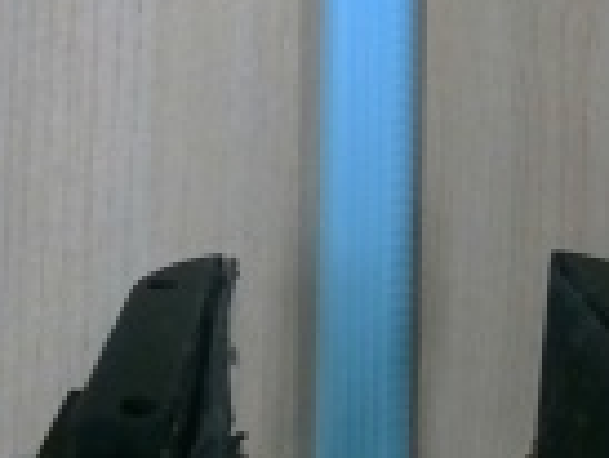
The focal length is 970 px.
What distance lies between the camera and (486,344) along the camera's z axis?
0.134 meters

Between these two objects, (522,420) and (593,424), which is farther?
(522,420)

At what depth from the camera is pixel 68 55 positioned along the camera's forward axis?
0.452 ft

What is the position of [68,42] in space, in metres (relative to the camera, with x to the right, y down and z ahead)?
(-0.033, -0.026, 0.138)

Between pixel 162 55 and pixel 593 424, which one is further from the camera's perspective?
pixel 162 55

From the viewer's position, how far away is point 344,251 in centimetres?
12.9

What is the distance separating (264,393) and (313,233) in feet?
0.077

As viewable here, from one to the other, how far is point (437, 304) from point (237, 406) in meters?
0.031

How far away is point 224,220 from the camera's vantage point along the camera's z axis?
13.6cm

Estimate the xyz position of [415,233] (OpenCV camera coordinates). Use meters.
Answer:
(0.015, 0.001, 0.132)

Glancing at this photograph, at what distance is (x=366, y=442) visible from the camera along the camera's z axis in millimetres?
129

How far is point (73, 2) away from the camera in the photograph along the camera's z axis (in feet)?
0.453

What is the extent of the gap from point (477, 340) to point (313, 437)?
0.027m

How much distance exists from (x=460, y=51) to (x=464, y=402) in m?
0.049

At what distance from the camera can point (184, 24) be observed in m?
0.137

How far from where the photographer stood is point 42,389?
13.7cm

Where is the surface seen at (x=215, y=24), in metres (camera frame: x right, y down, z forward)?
(-0.012, -0.029, 0.137)

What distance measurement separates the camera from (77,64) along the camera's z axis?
0.452 feet

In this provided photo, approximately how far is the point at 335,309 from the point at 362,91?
0.029 meters
